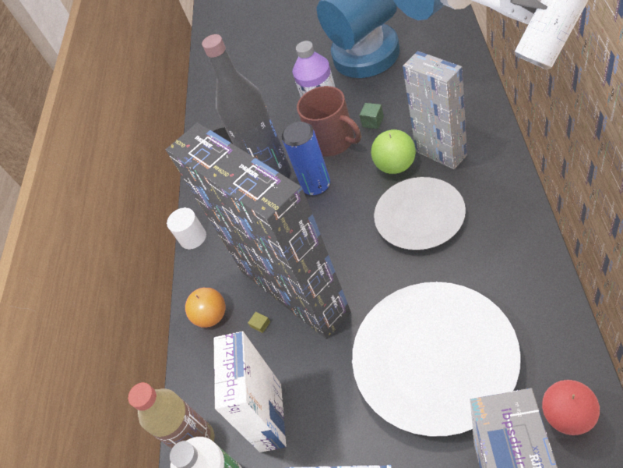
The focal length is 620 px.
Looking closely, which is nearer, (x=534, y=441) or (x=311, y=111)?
(x=534, y=441)

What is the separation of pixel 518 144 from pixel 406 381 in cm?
45.6

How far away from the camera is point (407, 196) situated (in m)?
1.023

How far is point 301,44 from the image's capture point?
108.2cm

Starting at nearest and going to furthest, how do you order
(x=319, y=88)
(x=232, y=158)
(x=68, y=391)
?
(x=232, y=158) < (x=68, y=391) < (x=319, y=88)

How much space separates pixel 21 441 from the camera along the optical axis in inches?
34.32

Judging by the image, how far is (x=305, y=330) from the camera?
93.1 centimetres

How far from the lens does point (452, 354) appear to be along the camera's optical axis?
85.0 cm

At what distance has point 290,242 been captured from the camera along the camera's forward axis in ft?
2.400

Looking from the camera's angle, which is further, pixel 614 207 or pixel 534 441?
pixel 614 207

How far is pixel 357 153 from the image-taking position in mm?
1116

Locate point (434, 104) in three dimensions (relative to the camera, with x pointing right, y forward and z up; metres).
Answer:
(0.189, 0.947, 0.198)

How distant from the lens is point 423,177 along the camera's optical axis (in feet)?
3.372

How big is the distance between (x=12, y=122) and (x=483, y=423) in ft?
6.342

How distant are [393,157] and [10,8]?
1.836 m

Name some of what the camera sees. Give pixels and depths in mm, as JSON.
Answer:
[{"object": "box", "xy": [248, 392], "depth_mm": 720}, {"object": "plate", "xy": [434, 356], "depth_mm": 854}]

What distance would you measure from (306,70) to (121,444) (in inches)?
29.80

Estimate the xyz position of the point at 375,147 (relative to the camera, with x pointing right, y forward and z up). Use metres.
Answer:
(0.107, 1.032, 0.144)
